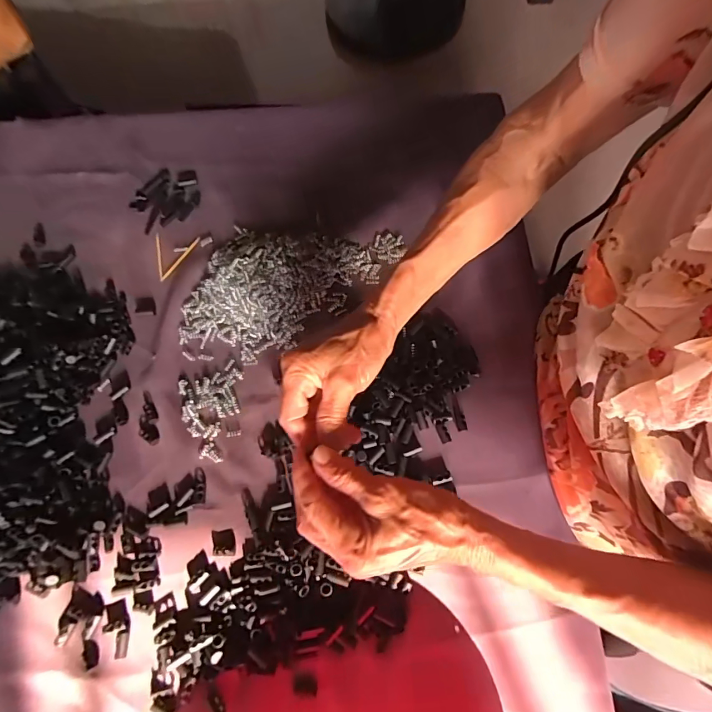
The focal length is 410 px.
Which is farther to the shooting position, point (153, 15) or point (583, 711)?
point (153, 15)

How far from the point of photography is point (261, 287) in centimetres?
40.7

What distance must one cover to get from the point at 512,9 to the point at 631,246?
2.156m

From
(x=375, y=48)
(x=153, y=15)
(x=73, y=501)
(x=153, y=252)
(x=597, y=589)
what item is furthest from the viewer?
(x=153, y=15)

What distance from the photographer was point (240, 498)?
363mm

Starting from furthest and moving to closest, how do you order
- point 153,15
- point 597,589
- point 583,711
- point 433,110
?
point 153,15, point 433,110, point 583,711, point 597,589

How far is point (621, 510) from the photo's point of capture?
1.019ft

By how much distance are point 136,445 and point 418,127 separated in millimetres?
462

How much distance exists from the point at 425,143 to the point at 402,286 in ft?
0.878

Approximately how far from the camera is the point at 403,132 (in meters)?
0.492

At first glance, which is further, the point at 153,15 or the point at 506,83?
the point at 506,83

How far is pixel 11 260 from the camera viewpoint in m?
0.446

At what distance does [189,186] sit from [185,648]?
446mm

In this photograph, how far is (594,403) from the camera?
11.80 inches

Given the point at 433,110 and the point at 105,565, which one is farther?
the point at 433,110

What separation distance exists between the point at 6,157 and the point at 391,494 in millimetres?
581

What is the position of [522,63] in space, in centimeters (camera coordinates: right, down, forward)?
(77.4, -136.4, 192.3)

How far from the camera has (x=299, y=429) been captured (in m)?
0.288

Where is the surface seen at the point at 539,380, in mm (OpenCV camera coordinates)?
(164, 22, 369)

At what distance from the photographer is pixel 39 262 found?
17.12 inches

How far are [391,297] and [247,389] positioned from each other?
17.5 cm

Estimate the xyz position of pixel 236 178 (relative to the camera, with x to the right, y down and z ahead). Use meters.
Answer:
(-0.135, -0.201, 0.467)

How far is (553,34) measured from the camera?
1.869 meters
